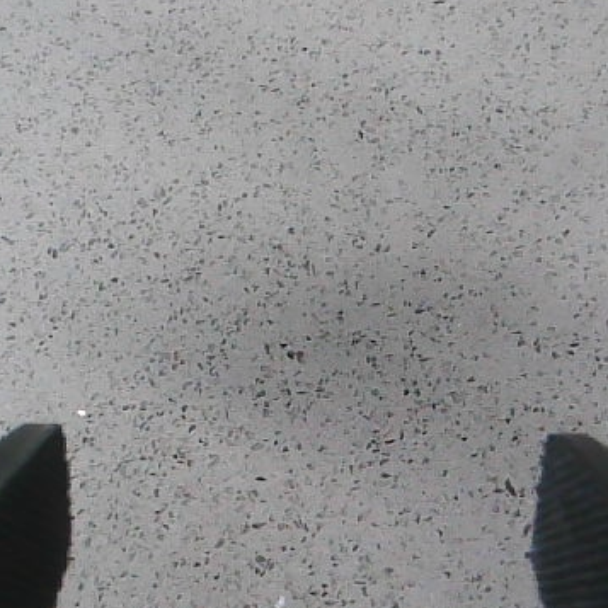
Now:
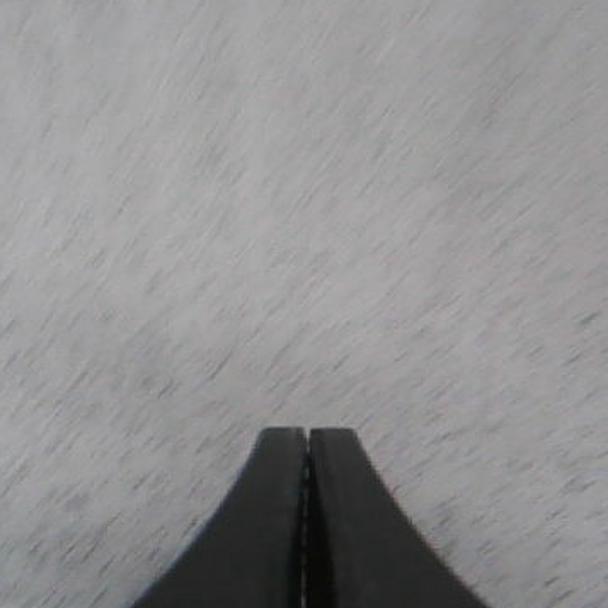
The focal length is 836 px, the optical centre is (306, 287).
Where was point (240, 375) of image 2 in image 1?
[449, 249]
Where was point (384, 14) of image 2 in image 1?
out of view
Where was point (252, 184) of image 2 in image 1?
[466, 25]
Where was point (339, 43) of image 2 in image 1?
out of view
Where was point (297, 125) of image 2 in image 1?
out of view
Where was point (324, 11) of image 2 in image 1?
out of view
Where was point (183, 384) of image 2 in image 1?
[389, 254]
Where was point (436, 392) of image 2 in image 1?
out of view
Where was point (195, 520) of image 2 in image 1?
[402, 397]
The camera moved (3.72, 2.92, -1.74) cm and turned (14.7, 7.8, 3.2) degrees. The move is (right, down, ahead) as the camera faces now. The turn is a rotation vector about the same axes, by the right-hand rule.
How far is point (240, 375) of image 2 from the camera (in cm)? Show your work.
In image 1: (449, 249)
Lens distortion: small
With the camera's turn undone = (449, 249) rotated by (-14.7, -7.8, -3.2) degrees = (339, 461)
Shift in x = 339 - 240 = 99 px
Pixels from centre = 339 - 306 = 33 px
Depth = (focal length * move right - pixels from centre * move ahead) / shift = (836 * 3.72 - 33 * (-1.74)) / 99 = (3109.92 - (-57.42)) / 99 = 3167.34 / 99 = 32.0 cm
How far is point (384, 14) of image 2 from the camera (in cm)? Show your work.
In image 1: out of view, so can't triangulate
Estimated depth ~ 45.6 cm
